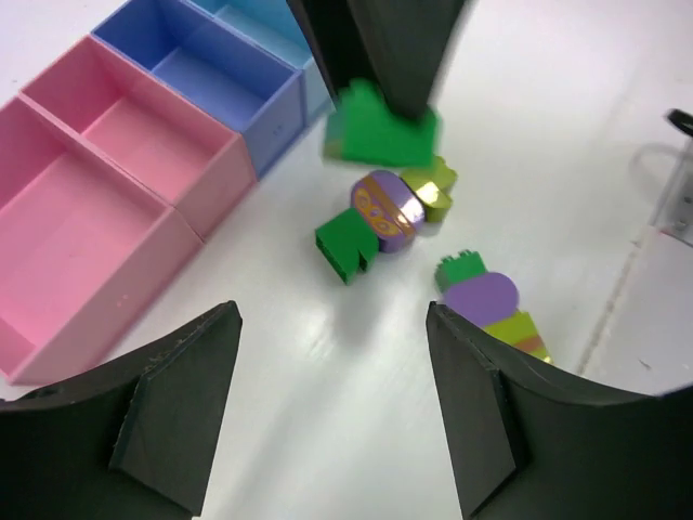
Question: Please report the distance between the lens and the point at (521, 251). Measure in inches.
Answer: 14.7 inches

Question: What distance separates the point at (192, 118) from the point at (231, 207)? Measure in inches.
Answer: 3.1 inches

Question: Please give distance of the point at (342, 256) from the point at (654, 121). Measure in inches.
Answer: 13.8 inches

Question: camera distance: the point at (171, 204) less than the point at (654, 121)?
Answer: yes

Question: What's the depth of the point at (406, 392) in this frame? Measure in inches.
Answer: 13.1 inches

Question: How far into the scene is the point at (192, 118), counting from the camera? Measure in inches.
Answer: 13.8 inches

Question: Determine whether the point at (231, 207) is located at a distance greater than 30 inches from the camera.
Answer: no

